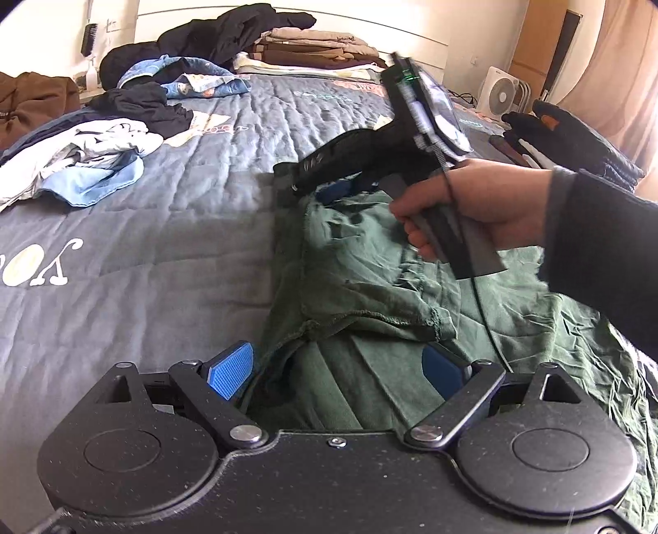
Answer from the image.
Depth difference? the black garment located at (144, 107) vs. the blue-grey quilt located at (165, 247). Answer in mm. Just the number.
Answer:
118
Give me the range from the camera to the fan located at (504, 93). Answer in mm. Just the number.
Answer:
1423
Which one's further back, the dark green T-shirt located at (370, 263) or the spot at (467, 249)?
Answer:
dark green T-shirt located at (370, 263)
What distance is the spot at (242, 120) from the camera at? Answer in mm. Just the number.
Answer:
547
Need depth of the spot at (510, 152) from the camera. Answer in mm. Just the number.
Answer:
756
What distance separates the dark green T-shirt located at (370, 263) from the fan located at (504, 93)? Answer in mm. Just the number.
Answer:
1847
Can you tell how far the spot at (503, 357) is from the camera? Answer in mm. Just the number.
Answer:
243
